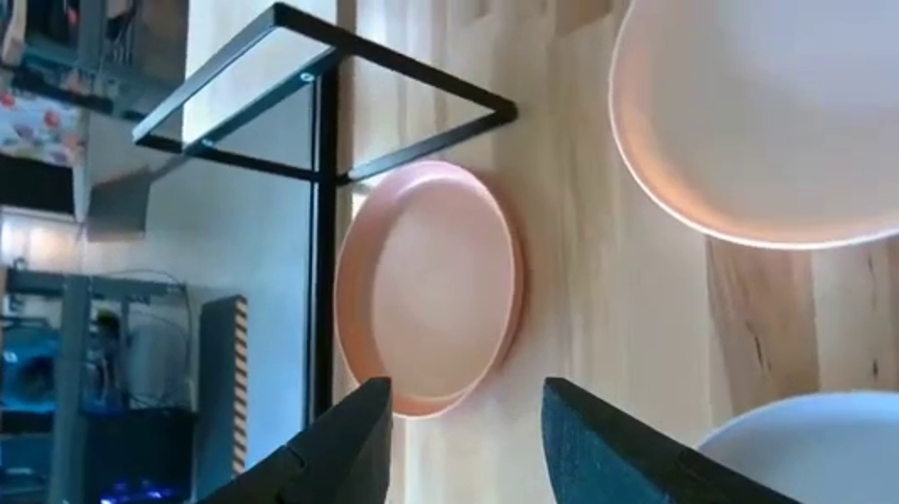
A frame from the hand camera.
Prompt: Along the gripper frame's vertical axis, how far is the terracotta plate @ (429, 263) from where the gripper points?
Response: Move the gripper 55mm down.

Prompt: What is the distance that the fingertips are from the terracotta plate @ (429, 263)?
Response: About 312mm from the terracotta plate @ (429, 263).

